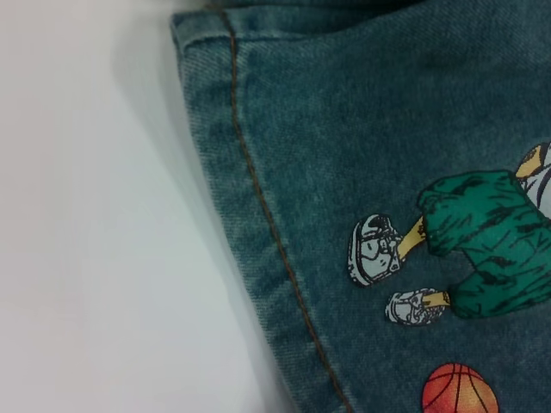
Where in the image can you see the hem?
x=259, y=216
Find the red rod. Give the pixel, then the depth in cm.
I can't answer that: there isn't a red rod in the photo.
